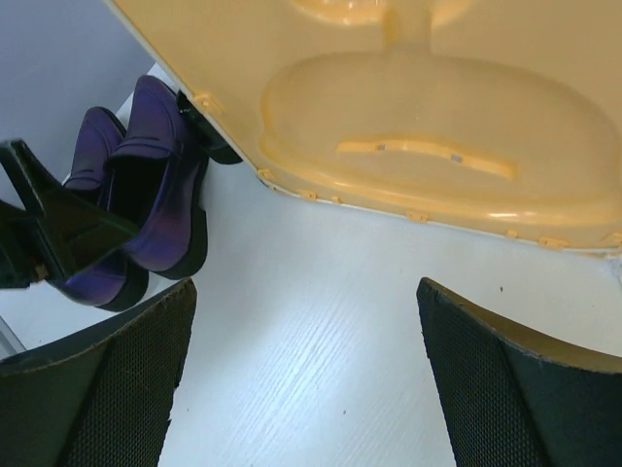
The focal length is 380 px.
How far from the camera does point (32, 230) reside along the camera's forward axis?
0.26 meters

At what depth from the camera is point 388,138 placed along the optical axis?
0.29m

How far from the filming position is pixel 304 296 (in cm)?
42.0

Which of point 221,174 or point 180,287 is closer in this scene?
point 180,287

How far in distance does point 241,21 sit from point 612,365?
21.6cm

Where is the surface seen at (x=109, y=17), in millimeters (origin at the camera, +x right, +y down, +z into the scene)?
(-306, -333, 576)

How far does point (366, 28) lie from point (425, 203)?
22.0 cm

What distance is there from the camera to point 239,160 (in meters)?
0.50

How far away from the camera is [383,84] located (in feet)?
0.74

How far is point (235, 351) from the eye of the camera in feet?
1.39

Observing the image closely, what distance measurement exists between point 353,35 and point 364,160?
0.15 m

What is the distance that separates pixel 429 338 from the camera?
135 mm

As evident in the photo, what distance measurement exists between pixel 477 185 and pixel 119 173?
397 millimetres

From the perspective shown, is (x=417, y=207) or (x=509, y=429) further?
(x=417, y=207)

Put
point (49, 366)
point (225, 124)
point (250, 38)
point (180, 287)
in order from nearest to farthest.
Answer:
1. point (49, 366)
2. point (180, 287)
3. point (250, 38)
4. point (225, 124)

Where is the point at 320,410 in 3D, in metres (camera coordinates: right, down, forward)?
(0.011, 0.176, 0.379)

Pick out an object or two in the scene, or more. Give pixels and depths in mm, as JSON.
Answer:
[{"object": "cabinet door", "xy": [408, 107], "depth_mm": 242}]

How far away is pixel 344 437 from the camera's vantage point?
14.37 inches
